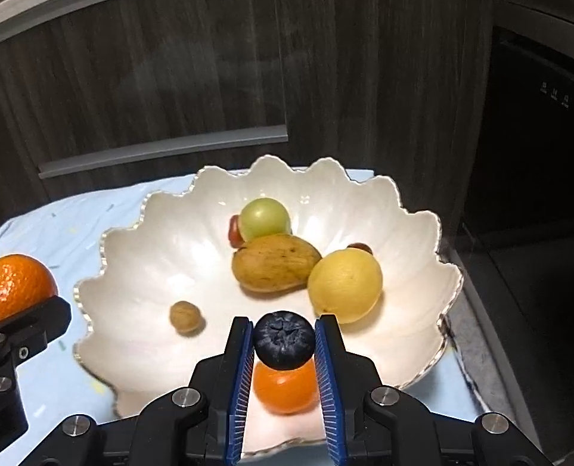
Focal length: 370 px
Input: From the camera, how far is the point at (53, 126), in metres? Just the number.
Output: 0.65
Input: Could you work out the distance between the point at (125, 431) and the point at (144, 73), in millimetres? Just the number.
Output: 683
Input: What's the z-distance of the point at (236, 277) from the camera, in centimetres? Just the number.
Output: 31
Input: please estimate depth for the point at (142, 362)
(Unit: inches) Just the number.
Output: 10
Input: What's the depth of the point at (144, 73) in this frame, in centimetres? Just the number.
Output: 61
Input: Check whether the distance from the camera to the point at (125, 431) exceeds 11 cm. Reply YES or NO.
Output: NO
